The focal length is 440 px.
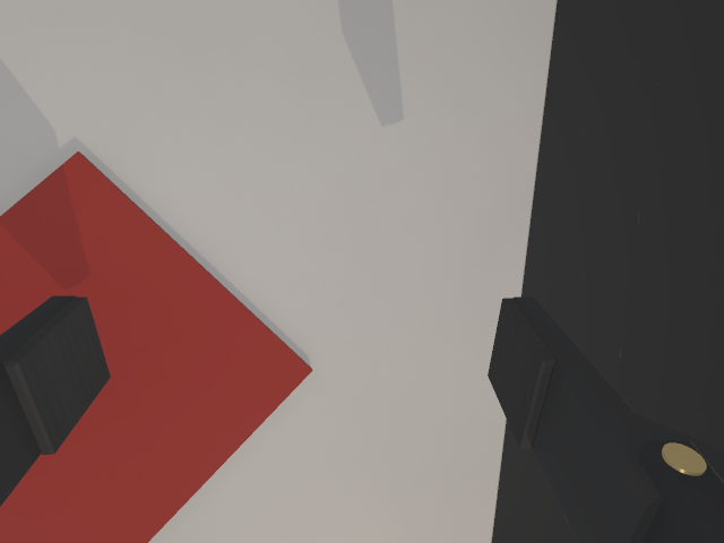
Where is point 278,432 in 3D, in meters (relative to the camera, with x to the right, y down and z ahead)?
(-0.025, 0.049, 0.134)

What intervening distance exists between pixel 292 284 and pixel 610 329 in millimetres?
1304

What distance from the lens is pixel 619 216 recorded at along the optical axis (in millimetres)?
1183

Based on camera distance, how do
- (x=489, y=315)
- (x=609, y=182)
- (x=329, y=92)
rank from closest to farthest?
(x=329, y=92) → (x=489, y=315) → (x=609, y=182)

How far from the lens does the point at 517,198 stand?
152 millimetres

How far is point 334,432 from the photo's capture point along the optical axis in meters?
0.139

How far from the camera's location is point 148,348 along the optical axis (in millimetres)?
117

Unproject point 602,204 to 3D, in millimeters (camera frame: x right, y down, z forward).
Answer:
(638, -179, 1160)

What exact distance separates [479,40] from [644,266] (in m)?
1.325

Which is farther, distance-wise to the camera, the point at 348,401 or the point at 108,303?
the point at 348,401

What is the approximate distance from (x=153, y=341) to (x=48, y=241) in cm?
3.5

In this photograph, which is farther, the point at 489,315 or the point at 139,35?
the point at 489,315

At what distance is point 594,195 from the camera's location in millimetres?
1149

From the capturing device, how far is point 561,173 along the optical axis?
3.640 ft

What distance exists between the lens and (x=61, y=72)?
0.107 metres

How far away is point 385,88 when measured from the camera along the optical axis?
13.3 centimetres

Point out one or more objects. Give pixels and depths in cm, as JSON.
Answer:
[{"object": "tile", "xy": [156, 356], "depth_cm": 11.8}]

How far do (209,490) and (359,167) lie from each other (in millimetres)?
106
